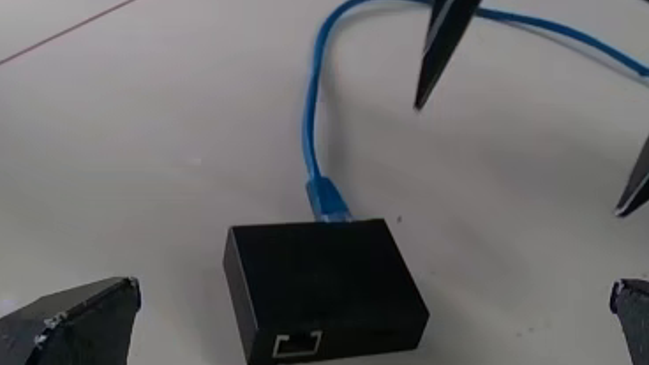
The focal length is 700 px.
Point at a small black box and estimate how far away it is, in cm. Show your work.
Position in the image: (323, 291)
Edges: (233, 298), (412, 278)
Apparent size = sqrt((412 - 233)^2 + (298 - 278)^2) = 180 px
Real size: about 5.2 cm
Depth = focal length * real size / apparent size = 700 * 5.2 / 180 = 20.2 cm
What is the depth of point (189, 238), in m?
0.219
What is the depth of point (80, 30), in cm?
29.4
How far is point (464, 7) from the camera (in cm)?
22.5
